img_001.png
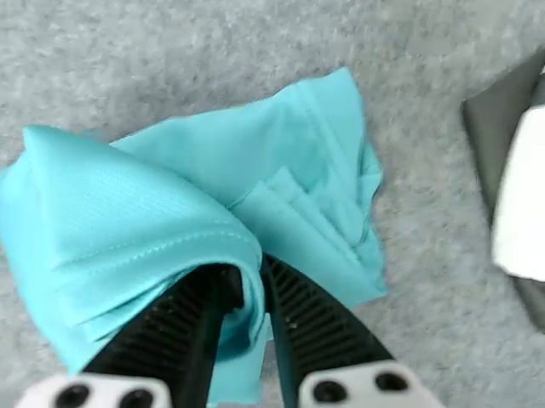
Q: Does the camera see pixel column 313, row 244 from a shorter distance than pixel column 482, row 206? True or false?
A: True
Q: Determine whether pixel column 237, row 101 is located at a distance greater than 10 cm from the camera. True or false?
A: True
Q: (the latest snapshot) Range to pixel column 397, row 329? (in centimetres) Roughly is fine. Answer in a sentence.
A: As far as I can tell, pixel column 397, row 329 is 23 cm from the camera.
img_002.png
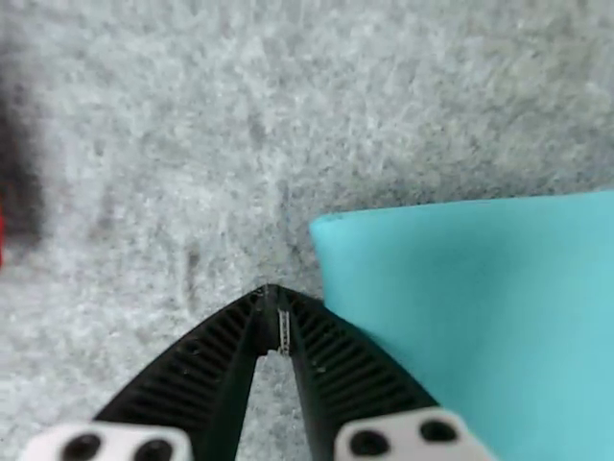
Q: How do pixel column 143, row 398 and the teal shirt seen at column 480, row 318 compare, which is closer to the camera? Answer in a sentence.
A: In the depth comparison of pixel column 143, row 398 and the teal shirt seen at column 480, row 318, the closer one is pixel column 143, row 398.
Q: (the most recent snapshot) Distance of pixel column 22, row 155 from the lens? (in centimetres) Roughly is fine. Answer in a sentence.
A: The distance from the camera to pixel column 22, row 155 is 12 cm.
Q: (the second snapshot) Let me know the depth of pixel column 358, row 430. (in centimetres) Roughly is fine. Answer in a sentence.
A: Along the camera's viewing axis, pixel column 358, row 430 is 7 cm out.
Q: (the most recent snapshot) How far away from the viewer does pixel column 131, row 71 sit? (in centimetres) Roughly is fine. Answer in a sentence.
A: From the lens, pixel column 131, row 71 is about 11 cm away.
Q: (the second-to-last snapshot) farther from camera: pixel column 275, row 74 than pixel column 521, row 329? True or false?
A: False
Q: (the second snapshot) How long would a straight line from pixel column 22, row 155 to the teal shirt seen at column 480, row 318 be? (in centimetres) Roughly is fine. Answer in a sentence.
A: The 3D distance between pixel column 22, row 155 and the teal shirt seen at column 480, row 318 comes to 13 cm.
